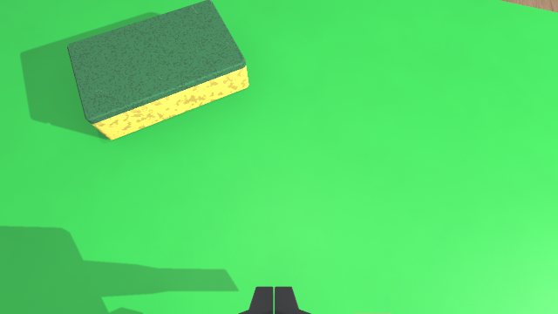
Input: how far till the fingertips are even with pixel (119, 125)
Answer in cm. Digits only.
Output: 4.9
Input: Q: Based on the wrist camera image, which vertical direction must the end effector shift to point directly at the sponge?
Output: up
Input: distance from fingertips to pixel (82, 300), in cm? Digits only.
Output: 11.5
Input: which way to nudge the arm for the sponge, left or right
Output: left
